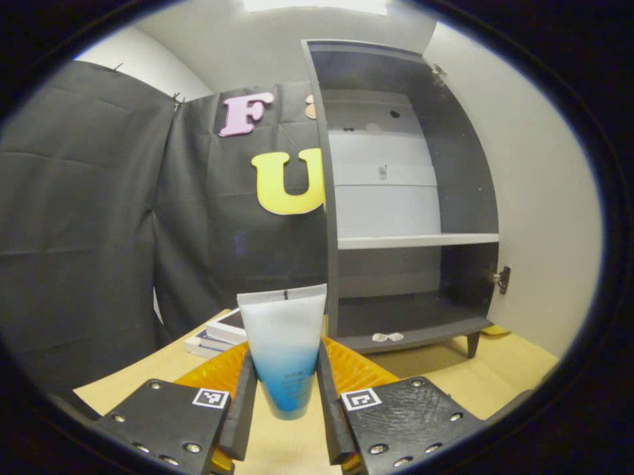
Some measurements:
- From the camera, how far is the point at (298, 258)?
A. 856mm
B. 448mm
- B
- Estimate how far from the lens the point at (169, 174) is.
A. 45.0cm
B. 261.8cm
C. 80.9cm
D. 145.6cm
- A
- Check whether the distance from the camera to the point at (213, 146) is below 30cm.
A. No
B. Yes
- A
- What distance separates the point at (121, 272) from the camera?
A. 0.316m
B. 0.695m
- A
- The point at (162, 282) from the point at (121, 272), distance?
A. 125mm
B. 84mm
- A
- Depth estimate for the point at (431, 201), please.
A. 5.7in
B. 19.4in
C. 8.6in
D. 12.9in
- D
